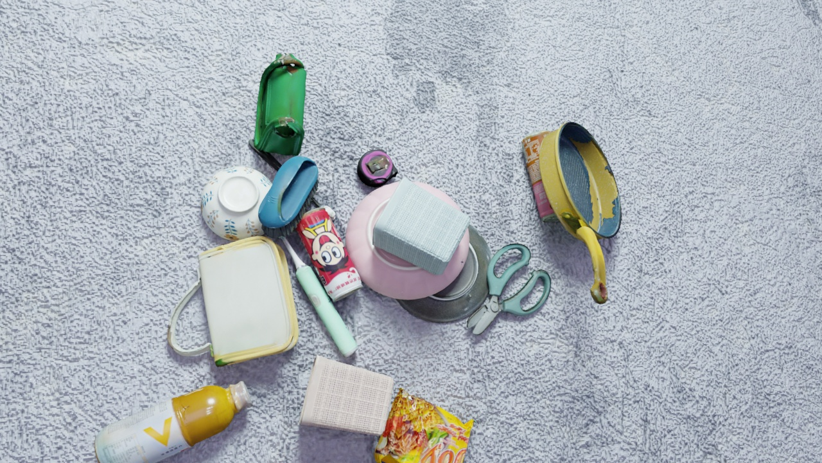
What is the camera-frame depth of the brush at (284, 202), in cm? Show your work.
Opposite edges: (308, 158), (267, 236)
True size across the view ≈ 12.6 cm
Size in the image = √((308 - 267)² + (236 - 158)²) = 88 px
Focal length ≈ 590 px
Distance = focal length · true size / size in the image = 590 · 12.6 / 88 = 84.5 cm
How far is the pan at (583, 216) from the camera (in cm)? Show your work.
Opposite edges: (541, 145), (607, 294)
True size across the view ≈ 24.7 cm
Size in the image = √((607 - 541)² + (294 - 145)²) = 163 px
Distance = focal length · true size / size in the image = 590 · 24.7 / 163 = 89.4 cm
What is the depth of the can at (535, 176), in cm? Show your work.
Opposite edges: (535, 133), (543, 221)
True size across the view ≈ 14.9 cm
Size in the image = √((543 - 535)² + (221 - 133)²) = 88 px
Distance = focal length · true size / size in the image = 590 · 14.9 / 88 = 99.9 cm
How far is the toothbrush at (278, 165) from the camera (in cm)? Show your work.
Opposite edges: (249, 141), (321, 205)
True size across the view ≈ 14.9 cm
Size in the image = √((321 - 249)² + (205 - 141)²) = 96 px
Distance = focal length · true size / size in the image = 590 · 14.9 / 96 = 91.6 cm
